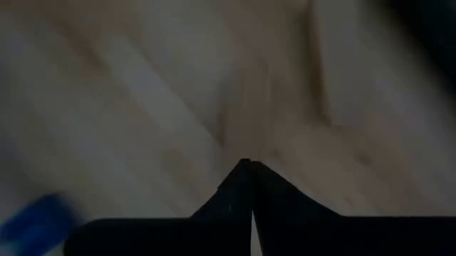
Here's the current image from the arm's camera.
| the blue brick at [35, 214] left-right relation to gripper | left |
| wrist-cam vertical offset from the gripper's centerline to the blue brick at [35, 214] (inches; use signs: + is down) | 2 |
| gripper advance to level with the blue brick at [35, 214] (inches) | 1 |
